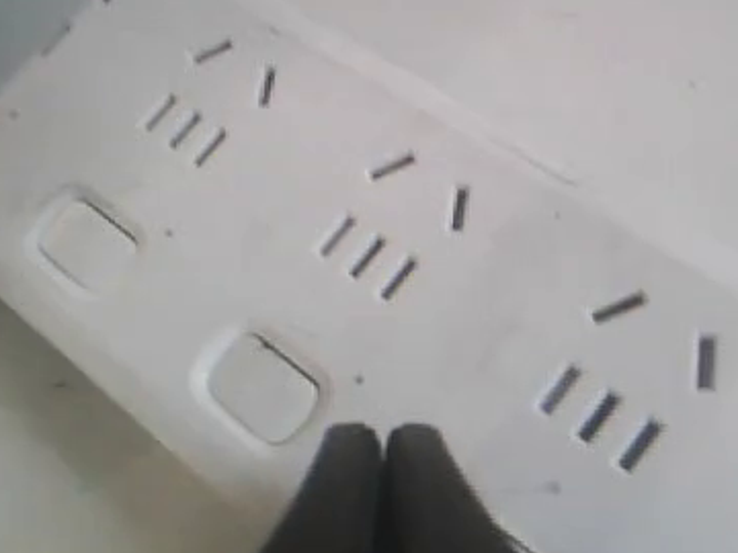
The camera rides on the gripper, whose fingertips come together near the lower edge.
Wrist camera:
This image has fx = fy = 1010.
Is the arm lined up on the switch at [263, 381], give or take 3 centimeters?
Yes.
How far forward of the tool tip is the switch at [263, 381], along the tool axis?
2.4 centimeters along the approach axis.
